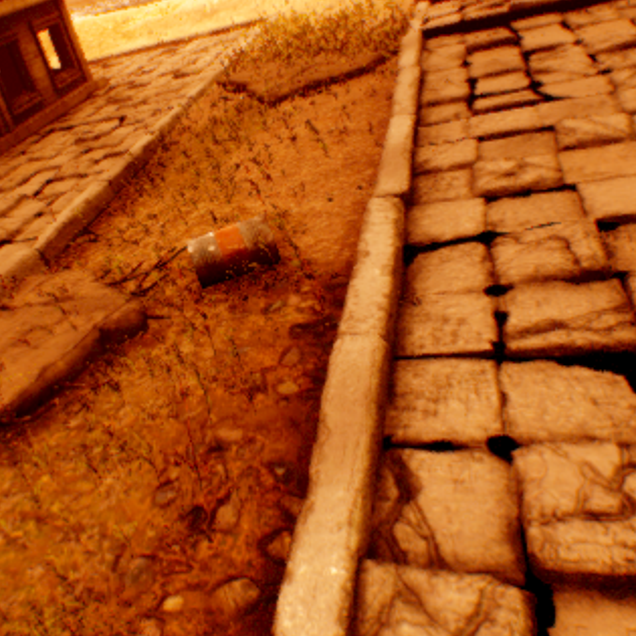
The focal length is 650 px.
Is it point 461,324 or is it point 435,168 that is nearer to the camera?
point 461,324

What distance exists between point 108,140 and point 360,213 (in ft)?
28.8

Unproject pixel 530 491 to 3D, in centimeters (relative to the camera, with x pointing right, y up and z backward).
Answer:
(108, -88, -374)

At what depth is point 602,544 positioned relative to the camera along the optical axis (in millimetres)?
3384

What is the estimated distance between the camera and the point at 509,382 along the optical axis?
4.58 metres

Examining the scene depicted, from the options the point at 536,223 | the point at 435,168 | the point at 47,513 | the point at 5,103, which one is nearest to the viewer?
the point at 47,513

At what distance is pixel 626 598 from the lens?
3313 mm

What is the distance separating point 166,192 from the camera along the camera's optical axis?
35.1 ft

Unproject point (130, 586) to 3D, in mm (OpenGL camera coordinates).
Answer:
(-1017, -1398, -3535)

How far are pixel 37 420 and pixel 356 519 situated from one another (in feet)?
9.56

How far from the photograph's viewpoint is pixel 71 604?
348 cm

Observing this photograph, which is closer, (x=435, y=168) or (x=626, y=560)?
(x=626, y=560)

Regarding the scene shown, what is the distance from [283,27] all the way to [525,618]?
21.2 m

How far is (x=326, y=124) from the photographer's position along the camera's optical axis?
36.8ft

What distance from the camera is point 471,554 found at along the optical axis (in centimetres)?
359

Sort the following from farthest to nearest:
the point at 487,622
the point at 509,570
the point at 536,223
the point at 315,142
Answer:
the point at 315,142
the point at 536,223
the point at 509,570
the point at 487,622

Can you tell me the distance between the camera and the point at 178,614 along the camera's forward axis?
3401 mm

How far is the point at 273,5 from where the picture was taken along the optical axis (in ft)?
80.5

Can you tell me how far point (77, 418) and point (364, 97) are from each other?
8837 millimetres

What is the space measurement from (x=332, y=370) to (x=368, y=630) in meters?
1.80

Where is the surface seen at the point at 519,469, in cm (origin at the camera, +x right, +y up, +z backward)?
(108, -80, -392)

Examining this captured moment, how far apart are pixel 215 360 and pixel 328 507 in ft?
6.60
